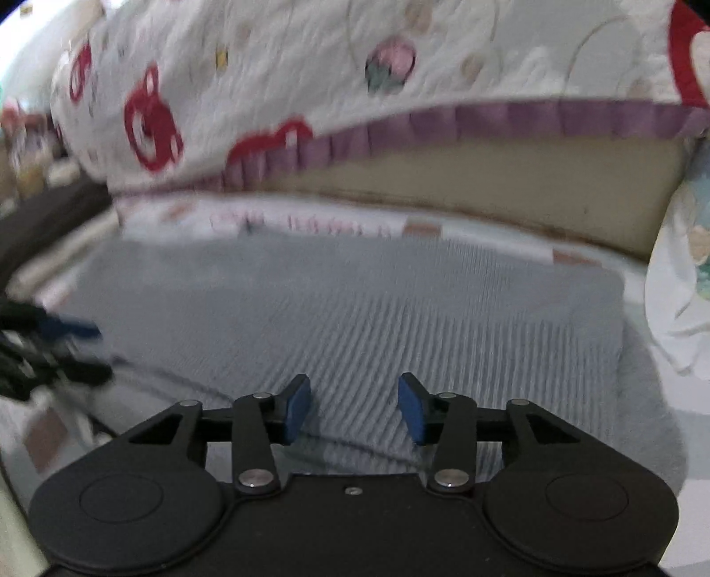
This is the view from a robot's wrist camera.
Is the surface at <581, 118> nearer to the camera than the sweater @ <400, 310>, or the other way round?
The sweater @ <400, 310>.

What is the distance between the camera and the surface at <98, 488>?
42 millimeters.

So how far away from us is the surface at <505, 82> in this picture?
272 millimeters.

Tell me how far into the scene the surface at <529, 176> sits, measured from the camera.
336 millimeters.

